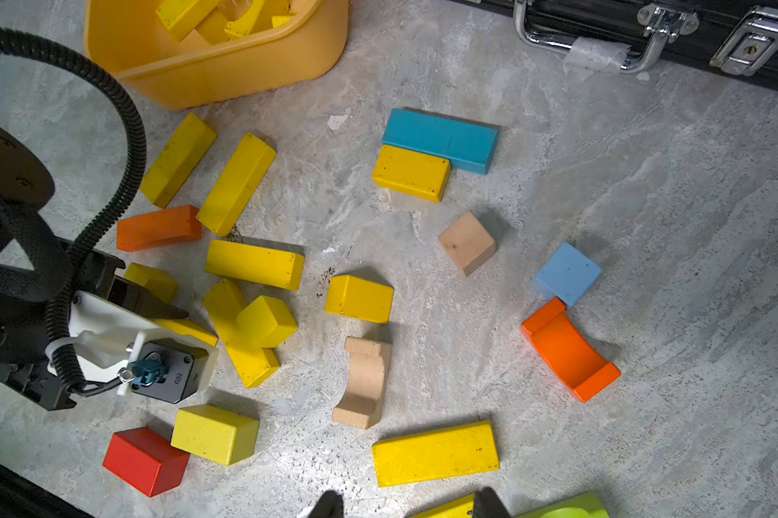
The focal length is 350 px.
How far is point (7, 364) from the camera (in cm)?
22.1
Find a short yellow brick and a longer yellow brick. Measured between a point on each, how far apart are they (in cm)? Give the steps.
Short yellow brick: at (216, 434), depth ≈ 27.9 cm
Longer yellow brick: at (455, 451), depth ≈ 25.2 cm
Gap in the image plane ≈ 18.6 cm
Depth gap = 27.9 - 25.2 = 2.7 cm
Distance = √(gap in the image plane² + depth gap²) = √(18.6² + 2.7²) = 18.8 cm
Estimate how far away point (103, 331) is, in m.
0.229
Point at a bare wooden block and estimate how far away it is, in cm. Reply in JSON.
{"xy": [358, 410], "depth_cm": 26.1}
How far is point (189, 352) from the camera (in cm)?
23.1
